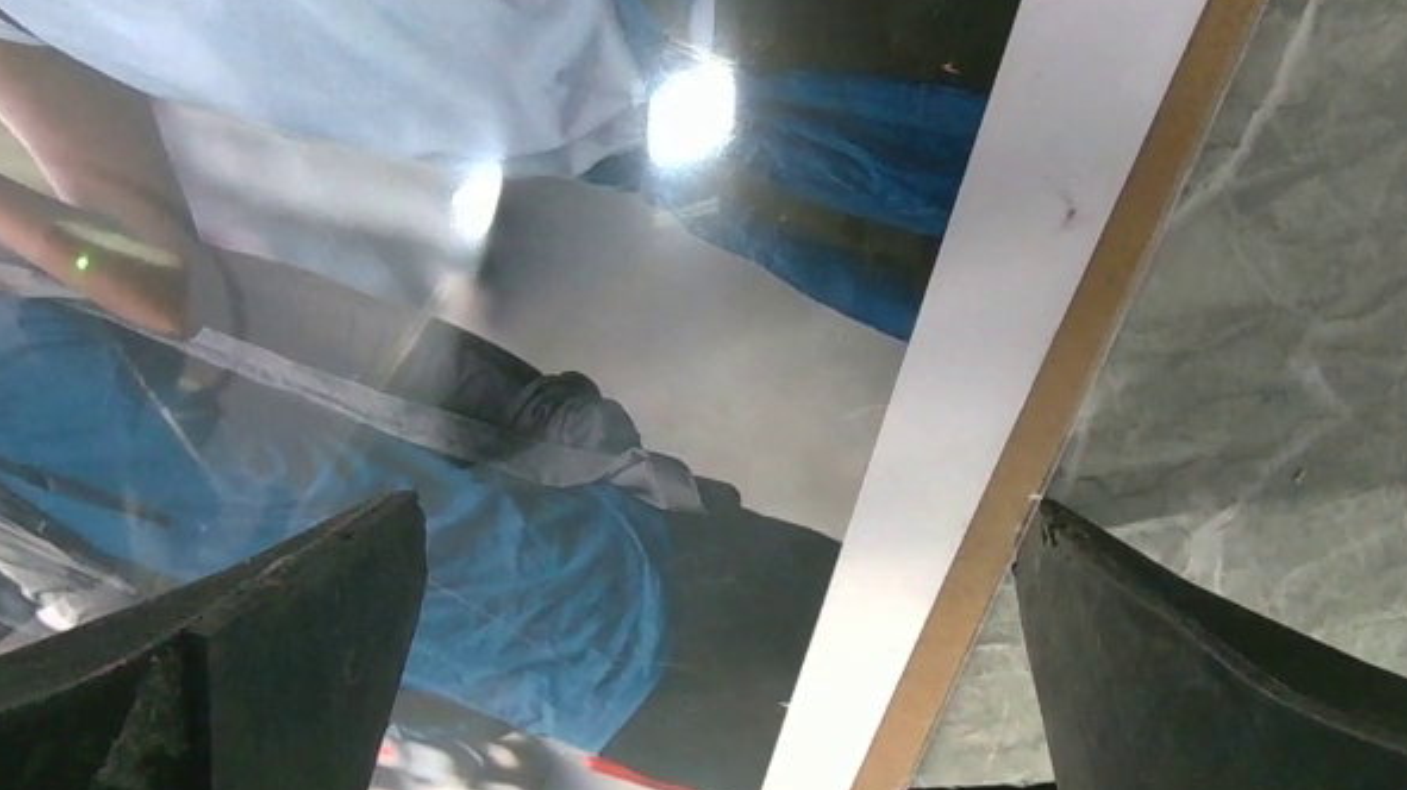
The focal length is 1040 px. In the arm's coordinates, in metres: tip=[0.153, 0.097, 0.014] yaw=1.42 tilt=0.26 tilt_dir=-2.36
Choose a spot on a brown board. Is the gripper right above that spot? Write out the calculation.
Brown board: at (1082, 327)
Going straight down, the gripper lands at: (722, 486)
Offset right in the image ≈ 0.045 m
Offset up in the image ≈ 0.035 m
Image right, in the arm's axes = (cos(yaw), sin(yaw)) = (cos(1.42), sin(1.42)) = (0.150, 0.989)
Image up, in the arm's axes = (-sin(yaw), cos(yaw)) = (-0.989, 0.150)
Move = offset right × image right + offset up × image up = 0.045 × (0.150, 0.989) + 0.035 × (-0.989, 0.150) = (-0.028, 0.050) m
New position = tip + move = (0.153, 0.097) + (-0.028, 0.050) = (0.125, 0.147) m
Length of the move = √((-0.028)² + 0.050²) = 0.057 m
Lined up (within 0.02 m)? 0.057 ≥ 0.02, so no
